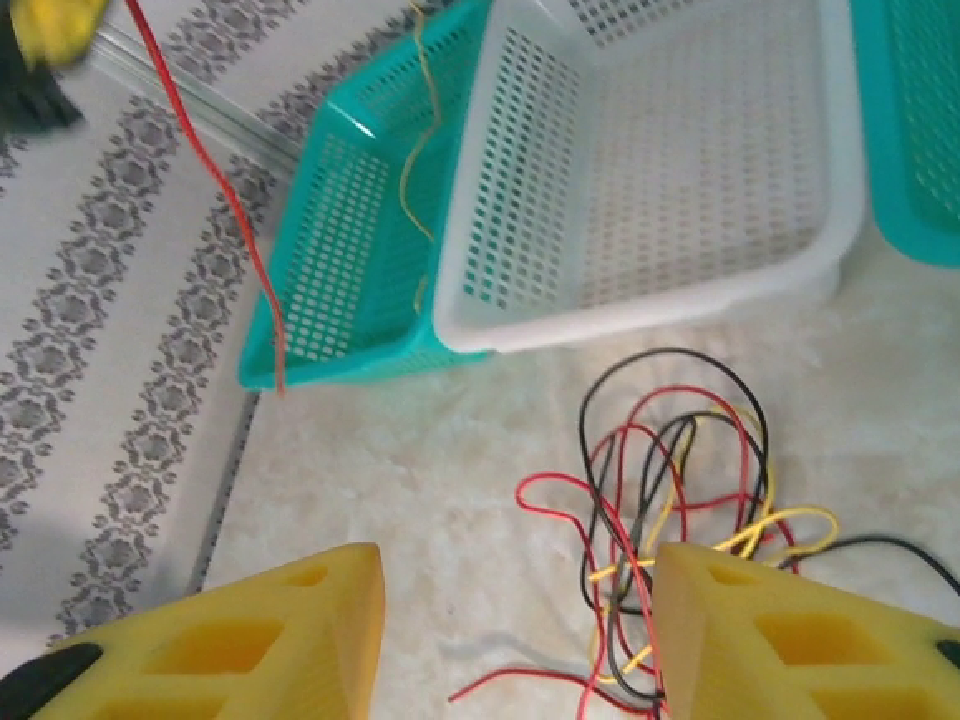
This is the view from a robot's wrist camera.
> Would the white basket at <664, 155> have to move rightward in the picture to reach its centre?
no
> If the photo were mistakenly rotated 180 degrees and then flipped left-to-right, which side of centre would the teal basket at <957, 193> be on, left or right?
right
